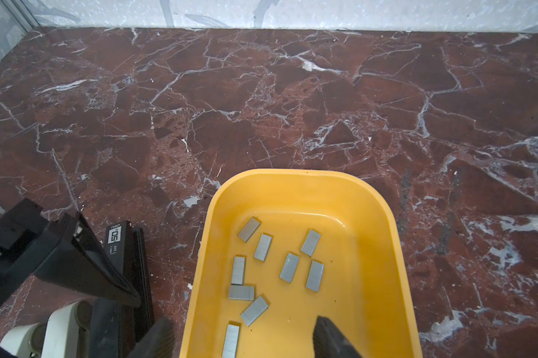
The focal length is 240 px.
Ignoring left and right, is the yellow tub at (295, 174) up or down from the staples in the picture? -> Up.
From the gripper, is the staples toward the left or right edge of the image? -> Right.
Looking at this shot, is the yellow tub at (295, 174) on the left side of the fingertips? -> No.
